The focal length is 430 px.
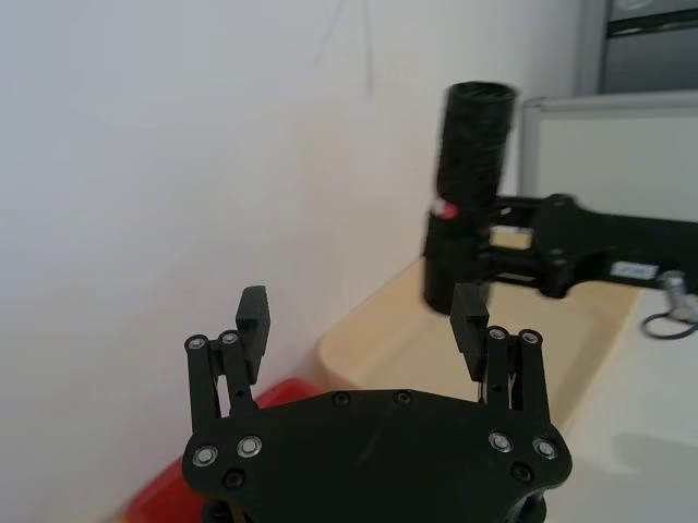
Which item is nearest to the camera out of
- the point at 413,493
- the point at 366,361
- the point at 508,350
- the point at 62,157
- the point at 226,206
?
the point at 413,493

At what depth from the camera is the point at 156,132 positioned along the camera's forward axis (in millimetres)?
296

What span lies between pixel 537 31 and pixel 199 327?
75.2cm

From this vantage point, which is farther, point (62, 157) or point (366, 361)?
point (366, 361)

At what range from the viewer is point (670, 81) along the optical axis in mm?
989

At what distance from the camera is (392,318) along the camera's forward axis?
1.803ft

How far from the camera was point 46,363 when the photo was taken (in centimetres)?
26.8

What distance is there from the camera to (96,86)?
0.261 meters

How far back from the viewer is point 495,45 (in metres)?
0.637

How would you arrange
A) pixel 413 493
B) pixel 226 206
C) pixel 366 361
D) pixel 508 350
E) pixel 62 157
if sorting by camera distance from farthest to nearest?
pixel 366 361, pixel 226 206, pixel 62 157, pixel 508 350, pixel 413 493

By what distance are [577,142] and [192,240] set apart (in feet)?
2.237

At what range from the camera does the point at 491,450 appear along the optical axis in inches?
4.05

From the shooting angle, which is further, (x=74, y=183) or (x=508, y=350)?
(x=74, y=183)

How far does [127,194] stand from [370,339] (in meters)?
0.326

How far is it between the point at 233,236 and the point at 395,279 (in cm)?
26.3

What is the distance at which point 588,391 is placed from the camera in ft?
1.532

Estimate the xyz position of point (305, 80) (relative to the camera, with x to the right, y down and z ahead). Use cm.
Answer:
(-3.7, -16.3, 38.0)

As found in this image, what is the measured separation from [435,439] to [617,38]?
1.245 m

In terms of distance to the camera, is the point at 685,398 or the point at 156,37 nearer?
the point at 156,37

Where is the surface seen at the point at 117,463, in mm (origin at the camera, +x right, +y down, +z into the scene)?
(-171, 149, 315)

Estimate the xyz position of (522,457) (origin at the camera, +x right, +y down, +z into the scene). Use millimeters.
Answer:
(41, 46, 101)

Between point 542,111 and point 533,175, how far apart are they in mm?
117

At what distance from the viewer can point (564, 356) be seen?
520mm
